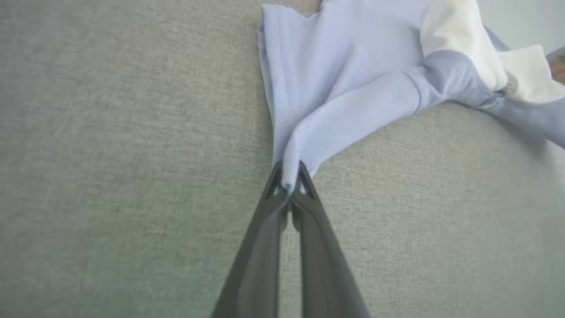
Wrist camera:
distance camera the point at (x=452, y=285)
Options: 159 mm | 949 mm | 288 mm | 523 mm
159 mm
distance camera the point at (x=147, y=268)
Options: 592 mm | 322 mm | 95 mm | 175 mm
95 mm
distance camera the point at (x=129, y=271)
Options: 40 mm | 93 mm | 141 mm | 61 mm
93 mm
